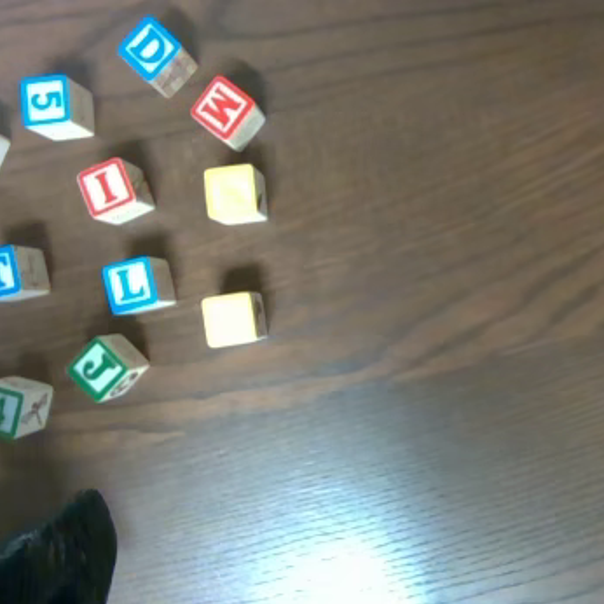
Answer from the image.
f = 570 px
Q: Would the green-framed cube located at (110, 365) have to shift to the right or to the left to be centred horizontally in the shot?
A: right
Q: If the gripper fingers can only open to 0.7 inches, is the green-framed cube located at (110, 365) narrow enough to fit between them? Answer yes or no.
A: no
